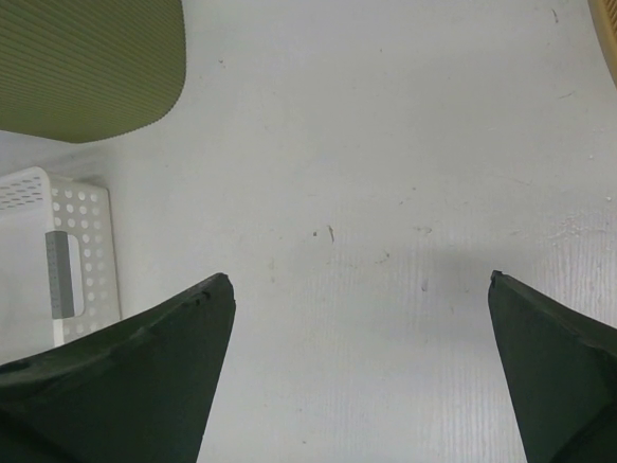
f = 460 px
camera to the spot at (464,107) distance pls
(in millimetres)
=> 391
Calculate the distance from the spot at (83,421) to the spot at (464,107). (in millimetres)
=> 387
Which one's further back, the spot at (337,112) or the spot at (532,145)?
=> spot at (337,112)
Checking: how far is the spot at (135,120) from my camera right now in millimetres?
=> 498
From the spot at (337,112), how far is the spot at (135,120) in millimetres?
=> 215
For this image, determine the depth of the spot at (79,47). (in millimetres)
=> 381
